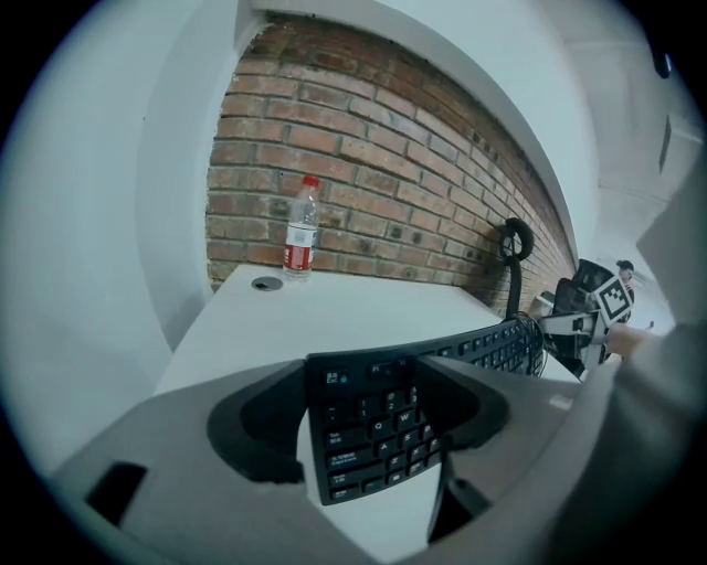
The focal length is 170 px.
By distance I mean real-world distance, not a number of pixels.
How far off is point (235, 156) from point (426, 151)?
491 mm

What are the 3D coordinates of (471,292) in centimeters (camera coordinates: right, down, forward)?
(54.4, 6.1, 71.3)

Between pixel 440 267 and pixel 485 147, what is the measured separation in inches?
19.30

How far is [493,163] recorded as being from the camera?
0.456 metres

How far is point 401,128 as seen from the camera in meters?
0.345

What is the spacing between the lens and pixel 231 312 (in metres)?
0.226

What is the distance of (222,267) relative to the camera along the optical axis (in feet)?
1.204

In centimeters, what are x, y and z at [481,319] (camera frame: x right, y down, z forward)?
(35.8, 11.4, 41.5)

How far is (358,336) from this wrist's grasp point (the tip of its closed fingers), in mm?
155

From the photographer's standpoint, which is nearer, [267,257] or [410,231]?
[267,257]

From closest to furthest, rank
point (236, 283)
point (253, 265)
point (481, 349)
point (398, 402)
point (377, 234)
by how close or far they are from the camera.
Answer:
point (398, 402) → point (481, 349) → point (236, 283) → point (253, 265) → point (377, 234)

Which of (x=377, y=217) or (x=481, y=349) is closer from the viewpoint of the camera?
(x=481, y=349)

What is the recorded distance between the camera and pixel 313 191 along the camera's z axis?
0.997 ft

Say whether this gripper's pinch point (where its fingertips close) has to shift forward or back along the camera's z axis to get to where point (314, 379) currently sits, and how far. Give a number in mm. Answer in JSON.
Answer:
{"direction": "back", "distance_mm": 18}

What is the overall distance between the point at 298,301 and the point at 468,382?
29.2 centimetres

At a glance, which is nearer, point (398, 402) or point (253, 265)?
point (398, 402)

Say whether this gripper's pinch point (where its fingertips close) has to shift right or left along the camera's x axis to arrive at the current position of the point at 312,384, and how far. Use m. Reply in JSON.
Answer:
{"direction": "left", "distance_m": 0.036}

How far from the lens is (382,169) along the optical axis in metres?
0.383

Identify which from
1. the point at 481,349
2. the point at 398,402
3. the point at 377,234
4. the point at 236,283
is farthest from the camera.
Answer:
the point at 377,234

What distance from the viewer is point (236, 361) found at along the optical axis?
0.160 metres

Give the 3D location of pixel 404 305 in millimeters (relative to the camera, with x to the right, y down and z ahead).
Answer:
(114, 60, 393)

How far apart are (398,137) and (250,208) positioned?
0.413 meters

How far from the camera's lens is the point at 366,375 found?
9.9 cm

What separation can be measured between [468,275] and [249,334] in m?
0.784

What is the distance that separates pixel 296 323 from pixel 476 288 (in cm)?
81.8

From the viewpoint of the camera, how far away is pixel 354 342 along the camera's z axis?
0.243 m

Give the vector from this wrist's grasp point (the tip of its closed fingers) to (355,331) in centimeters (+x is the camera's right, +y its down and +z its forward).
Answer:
(-1.2, 3.1, 15.7)
